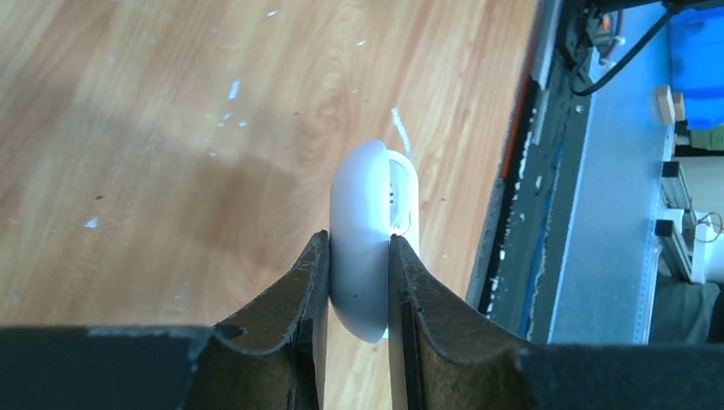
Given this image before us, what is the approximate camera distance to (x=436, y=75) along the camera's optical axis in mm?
276

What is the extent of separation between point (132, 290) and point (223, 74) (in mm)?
85

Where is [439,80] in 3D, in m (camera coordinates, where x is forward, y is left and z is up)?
(0.279, -0.048, 0.078)

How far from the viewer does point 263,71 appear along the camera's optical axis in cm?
18.6

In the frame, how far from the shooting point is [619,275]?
23.47 inches

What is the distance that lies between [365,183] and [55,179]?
0.09 m

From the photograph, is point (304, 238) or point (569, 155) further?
point (569, 155)

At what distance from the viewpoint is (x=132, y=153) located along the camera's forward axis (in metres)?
0.15

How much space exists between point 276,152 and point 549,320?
1.102 ft

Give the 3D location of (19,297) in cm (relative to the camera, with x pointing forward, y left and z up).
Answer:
(13.1, 9.9, -2.7)

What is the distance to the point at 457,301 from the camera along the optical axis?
0.09 m

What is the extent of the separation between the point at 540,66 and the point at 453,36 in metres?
0.14

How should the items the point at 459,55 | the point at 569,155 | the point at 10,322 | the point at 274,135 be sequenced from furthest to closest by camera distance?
the point at 569,155 > the point at 459,55 > the point at 274,135 > the point at 10,322

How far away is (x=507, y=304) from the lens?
1.191 ft

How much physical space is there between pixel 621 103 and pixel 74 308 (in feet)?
2.06

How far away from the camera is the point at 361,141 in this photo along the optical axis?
23.1cm

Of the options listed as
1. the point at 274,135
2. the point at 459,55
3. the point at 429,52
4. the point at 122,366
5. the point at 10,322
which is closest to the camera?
the point at 122,366

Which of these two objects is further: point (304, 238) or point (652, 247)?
point (652, 247)

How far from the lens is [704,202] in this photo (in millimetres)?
3519

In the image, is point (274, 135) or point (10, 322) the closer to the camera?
point (10, 322)

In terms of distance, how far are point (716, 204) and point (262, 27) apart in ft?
14.21

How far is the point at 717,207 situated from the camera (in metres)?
3.46

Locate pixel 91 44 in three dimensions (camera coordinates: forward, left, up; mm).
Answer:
(140, 85, 51)
